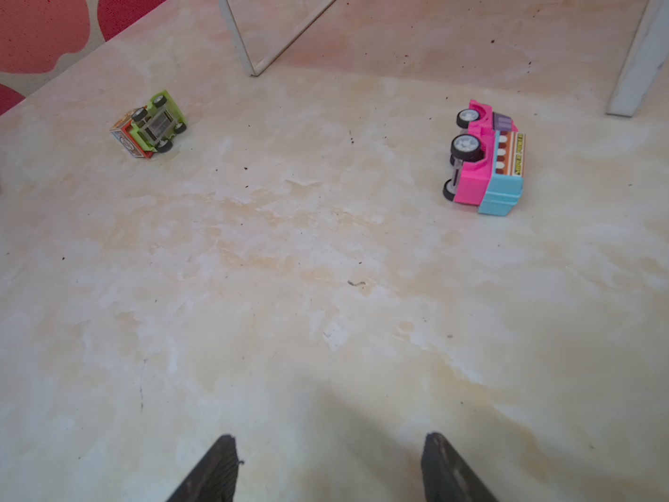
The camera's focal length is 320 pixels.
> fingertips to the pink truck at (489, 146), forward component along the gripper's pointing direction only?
3.8 in
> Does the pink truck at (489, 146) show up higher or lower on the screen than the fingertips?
higher
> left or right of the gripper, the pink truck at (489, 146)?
right
